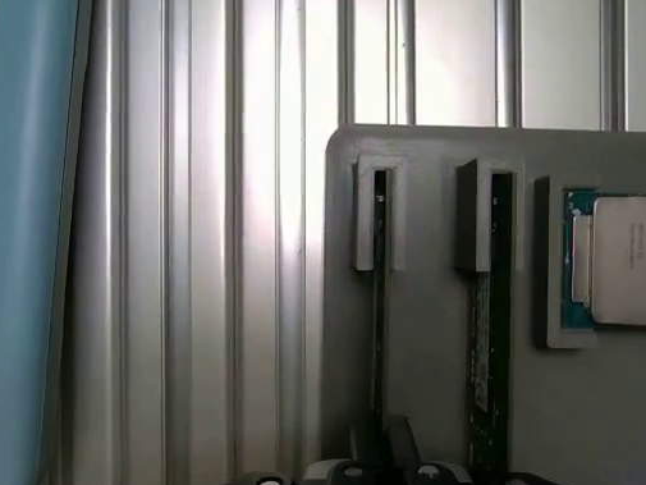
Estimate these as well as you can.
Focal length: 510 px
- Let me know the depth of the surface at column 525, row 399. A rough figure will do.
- 17 centimeters.
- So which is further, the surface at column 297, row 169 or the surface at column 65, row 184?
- The surface at column 297, row 169.
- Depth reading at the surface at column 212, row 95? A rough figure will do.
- 18 centimeters.
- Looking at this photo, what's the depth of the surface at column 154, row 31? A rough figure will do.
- 18 centimeters.
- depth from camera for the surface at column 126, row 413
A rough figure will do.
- 18 centimeters.
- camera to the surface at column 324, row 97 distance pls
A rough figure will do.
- 18 centimeters.
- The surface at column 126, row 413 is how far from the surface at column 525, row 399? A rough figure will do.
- 14 centimeters.
